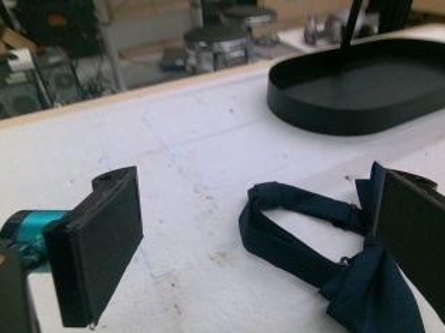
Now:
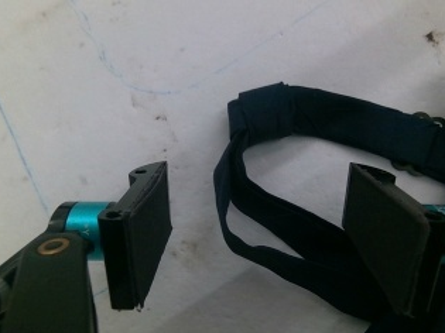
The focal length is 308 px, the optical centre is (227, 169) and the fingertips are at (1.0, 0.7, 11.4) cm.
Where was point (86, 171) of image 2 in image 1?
[163, 217]
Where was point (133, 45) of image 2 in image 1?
[197, 168]
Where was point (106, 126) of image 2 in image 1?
[178, 199]
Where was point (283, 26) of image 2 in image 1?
[275, 168]
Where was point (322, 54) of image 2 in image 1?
[295, 179]
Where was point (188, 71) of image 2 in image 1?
[226, 180]
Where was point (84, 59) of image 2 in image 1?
[170, 171]
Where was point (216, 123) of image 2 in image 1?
[240, 202]
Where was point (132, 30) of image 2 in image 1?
[197, 162]
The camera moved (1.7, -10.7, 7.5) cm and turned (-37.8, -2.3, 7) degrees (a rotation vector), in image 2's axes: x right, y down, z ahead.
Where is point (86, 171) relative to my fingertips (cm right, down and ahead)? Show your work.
In image 1: (163, 217)
Lens distortion: small
With the camera's turn undone = (163, 217) rotated by (37.8, 2.3, -7) degrees = (163, 8)
Shift in y = 8 - 171 = -163 px
Pixels from centre = 8 - 169 = -161 px
Depth = (focal length * move down - pixels from centre * move ahead) / shift = (308 * (-10.7) - (-161) * 7.5) / (-163) = (-3295.6 - (-1207.5)) / (-163) = -2088.1 / (-163) = 12.8 cm
Right of the camera = (x - centre x) * depth / focal length = (86 - 227) * 12.8 / 308 = -5.9 cm
Down from the camera = (y - centre y) * depth / focal length = (171 - 169) * 12.8 / 308 = 0.1 cm
From the fingertips = (right, down, depth) - fingertips = (-5.9, 0.1, 12.8) - (1.0, 0.7, 11.4) = (-6.9, -0.6, 1.4) cm
Is that point where the fingertips would close? no
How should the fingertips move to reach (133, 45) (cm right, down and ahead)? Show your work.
In image 1: (197, 168)
Lens distortion: small
With the camera's turn undone = (197, 168) rotated by (37.8, 2.3, -7) degrees = (189, -66)
Shift in y = -66 - 45 = -111 px
Pixels from centre = -66 - 169 = -235 px
Depth = (focal length * move down - pixels from centre * move ahead) / shift = (308 * (-10.7) - (-235) * 7.5) / (-111) = (-3295.6 - (-1762.5)) / (-111) = -1533.1 / (-111) = 13.8 cm
Right of the camera = (x - centre x) * depth / focal length = (133 - 227) * 13.8 / 308 = -4.2 cm
Down from the camera = (y - centre y) * depth / focal length = (45 - 169) * 13.8 / 308 = -5.6 cm
From the fingertips = (right, down, depth) - fingertips = (-4.2, -5.6, 13.8) - (1.0, 0.7, 11.4) = (-5.2, -6.3, 2.4) cm
Is that point where the fingertips would close? no
